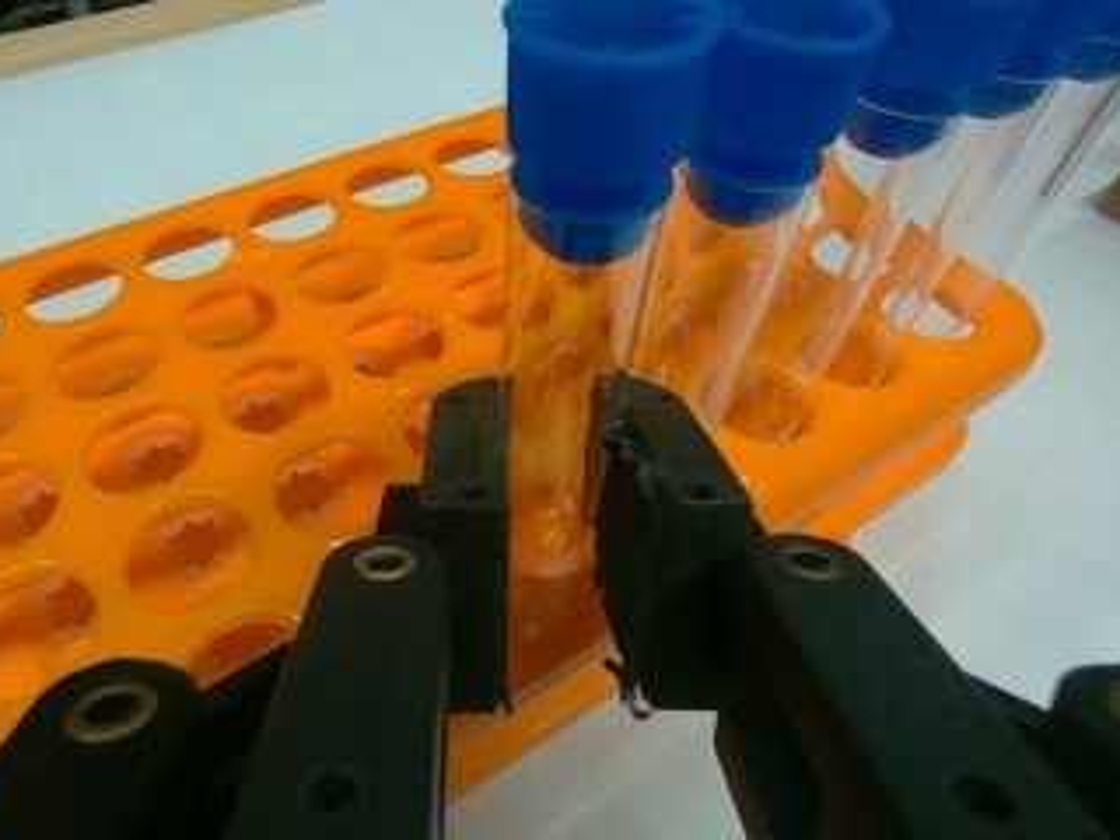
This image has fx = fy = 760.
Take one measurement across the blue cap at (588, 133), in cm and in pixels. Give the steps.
Actual size: about 1.3 cm
Endpoints: (509, 133), (687, 133)
Size in pixels = 687 - 509 = 178 px
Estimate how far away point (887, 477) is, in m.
0.142
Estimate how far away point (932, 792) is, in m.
0.046
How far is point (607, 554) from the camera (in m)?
0.086
